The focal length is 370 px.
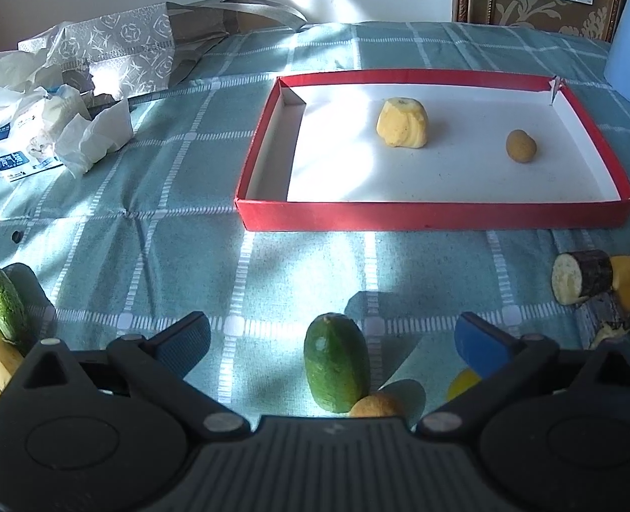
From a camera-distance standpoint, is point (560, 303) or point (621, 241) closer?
point (560, 303)

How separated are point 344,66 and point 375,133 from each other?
14.8 centimetres

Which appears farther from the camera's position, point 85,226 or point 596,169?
point 85,226

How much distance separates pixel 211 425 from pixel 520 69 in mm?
514

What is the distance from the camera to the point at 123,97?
1.365 feet

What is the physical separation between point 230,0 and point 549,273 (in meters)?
0.637

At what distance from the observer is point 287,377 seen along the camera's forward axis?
0.213m

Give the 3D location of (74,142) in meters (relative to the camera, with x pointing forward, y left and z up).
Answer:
(0.313, 0.248, 0.109)

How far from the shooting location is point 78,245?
0.297 m

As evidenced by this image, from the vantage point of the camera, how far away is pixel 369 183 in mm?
293

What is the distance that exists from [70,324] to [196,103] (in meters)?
0.291

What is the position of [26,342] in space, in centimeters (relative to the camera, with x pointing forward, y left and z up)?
(23.8, 24.2, -7.8)

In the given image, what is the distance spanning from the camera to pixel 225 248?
0.893 feet

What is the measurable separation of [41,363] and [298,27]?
579 millimetres

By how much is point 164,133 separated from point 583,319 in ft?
1.398

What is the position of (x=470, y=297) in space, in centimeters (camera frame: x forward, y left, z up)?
(22.9, -10.1, -2.9)

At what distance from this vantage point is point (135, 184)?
33.3 cm

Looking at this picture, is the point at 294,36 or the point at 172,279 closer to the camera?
the point at 172,279

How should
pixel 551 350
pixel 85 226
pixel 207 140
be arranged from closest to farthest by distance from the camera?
pixel 551 350 < pixel 85 226 < pixel 207 140

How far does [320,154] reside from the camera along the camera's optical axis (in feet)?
1.052

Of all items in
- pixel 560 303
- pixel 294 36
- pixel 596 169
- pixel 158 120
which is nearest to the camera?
pixel 560 303

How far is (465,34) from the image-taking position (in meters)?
0.465

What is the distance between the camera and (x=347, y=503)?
1.81 inches
